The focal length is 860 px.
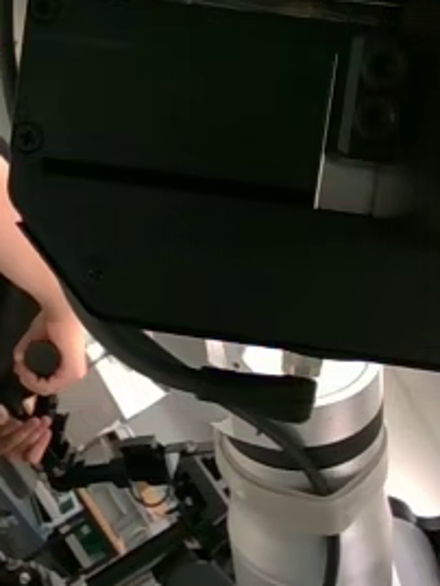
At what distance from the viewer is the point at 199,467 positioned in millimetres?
1162

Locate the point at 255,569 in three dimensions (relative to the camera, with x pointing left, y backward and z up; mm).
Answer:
(-15, -385, -122)

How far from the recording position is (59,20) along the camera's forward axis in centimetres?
11.9

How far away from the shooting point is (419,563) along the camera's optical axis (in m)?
0.433

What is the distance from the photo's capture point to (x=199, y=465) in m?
1.171

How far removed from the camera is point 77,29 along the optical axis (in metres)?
0.119

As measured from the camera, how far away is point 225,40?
120mm

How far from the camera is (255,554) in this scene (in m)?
0.379

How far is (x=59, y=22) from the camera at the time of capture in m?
0.119

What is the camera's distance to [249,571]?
0.388m

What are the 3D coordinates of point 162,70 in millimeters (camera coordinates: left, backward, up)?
(8, -120, 31)
